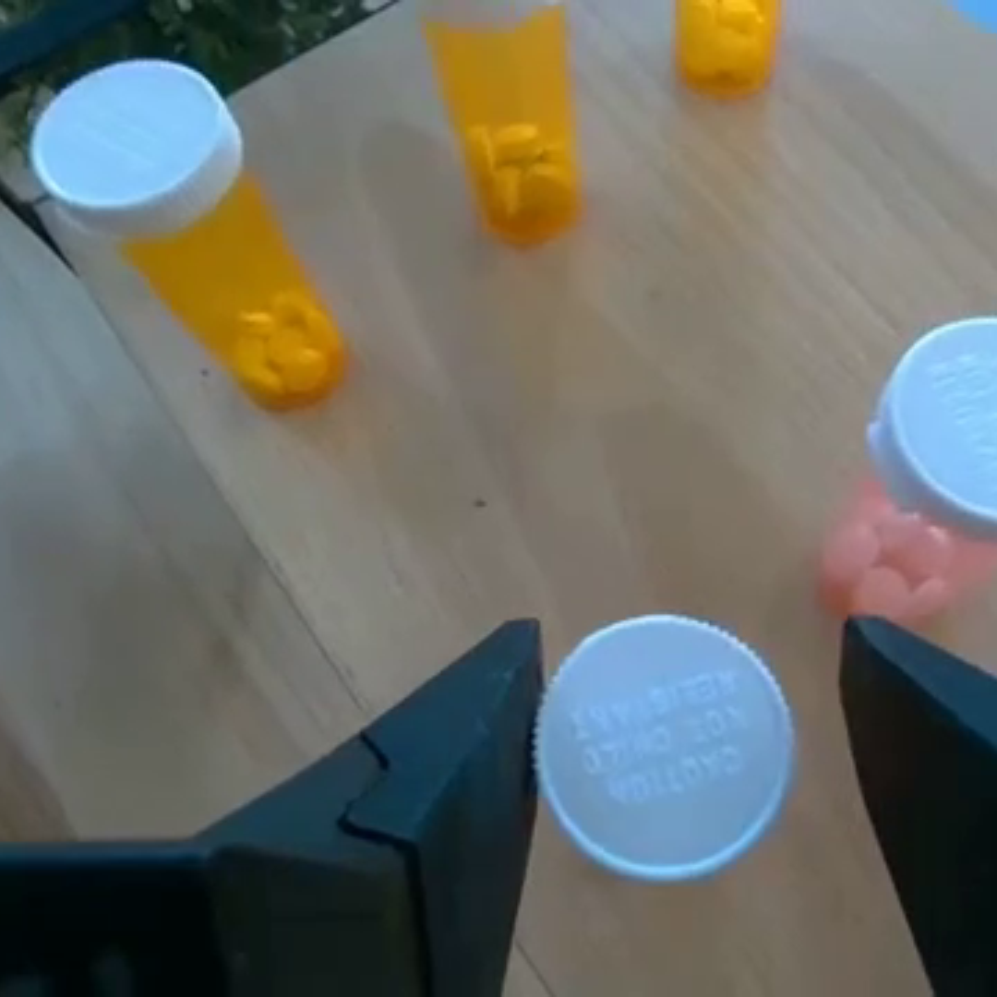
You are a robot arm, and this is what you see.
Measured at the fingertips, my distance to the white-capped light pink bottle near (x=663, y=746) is 2.2 cm.
